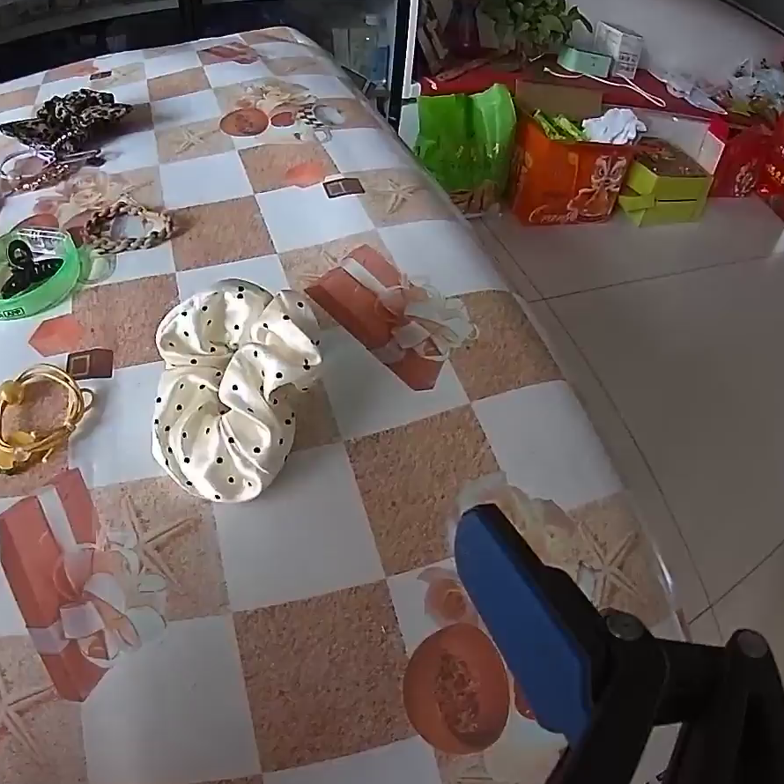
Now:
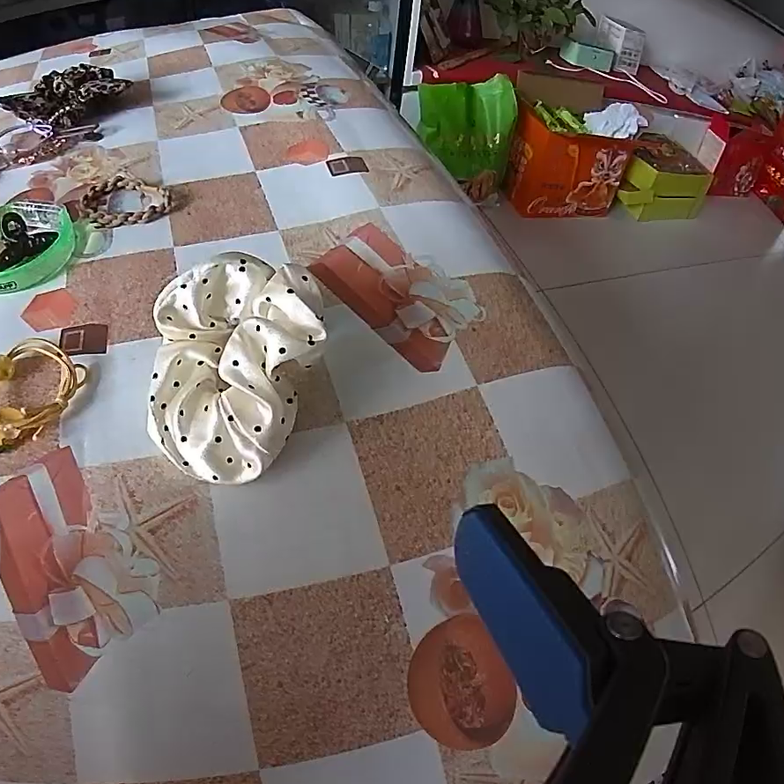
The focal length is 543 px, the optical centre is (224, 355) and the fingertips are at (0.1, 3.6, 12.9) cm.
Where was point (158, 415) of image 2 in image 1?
[161, 437]
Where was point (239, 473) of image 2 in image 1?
[240, 492]
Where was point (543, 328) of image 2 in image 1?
[536, 344]
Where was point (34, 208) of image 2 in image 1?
[39, 235]
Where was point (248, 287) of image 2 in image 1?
[247, 313]
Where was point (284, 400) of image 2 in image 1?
[283, 421]
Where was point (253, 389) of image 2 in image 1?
[252, 412]
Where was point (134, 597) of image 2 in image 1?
[142, 612]
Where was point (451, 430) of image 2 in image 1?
[445, 448]
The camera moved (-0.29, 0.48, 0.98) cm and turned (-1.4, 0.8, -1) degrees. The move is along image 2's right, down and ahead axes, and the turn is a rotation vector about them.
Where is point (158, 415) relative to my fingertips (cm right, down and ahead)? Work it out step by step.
In image 1: (161, 437)
Lens distortion: small
Without the rotation = (161, 437) rotated by (1.4, -0.8, 1) degrees = (152, 422)
Parallax in y = 422 - 415 = 7 px, too small to triangulate
Depth by eye ≈ 22.1 cm
Right of the camera = (x - centre x) * depth / focal length = (158 - 224) * 22.1 / 543 = -2.7 cm
Down from the camera = (y - centre y) * depth / focal length = (415 - 355) * 22.1 / 543 = 2.4 cm
From the fingertips = (right, down, depth) - fingertips = (-2.7, 2.4, 22.1) - (0.1, 3.6, 12.9) = (-2.8, -1.2, 9.2) cm
If I closed now, would that point be between the fingertips? no
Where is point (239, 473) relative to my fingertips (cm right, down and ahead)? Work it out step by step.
In image 1: (240, 492)
Lens distortion: small
Without the rotation = (240, 492) rotated by (1.4, -0.8, 1) degrees = (230, 478)
Parallax in x = 230 - 239 = -9 px, too small to triangulate
Depth by eye ≈ 20.9 cm
Right of the camera = (x - centre x) * depth / focal length = (239 - 224) * 20.9 / 543 = 0.6 cm
Down from the camera = (y - centre y) * depth / focal length = (473 - 355) * 20.9 / 543 = 4.5 cm
From the fingertips = (right, down, depth) - fingertips = (0.6, 4.5, 20.9) - (0.1, 3.6, 12.9) = (0.5, 0.9, 8.0) cm
If I closed now, would that point be between the fingertips? no
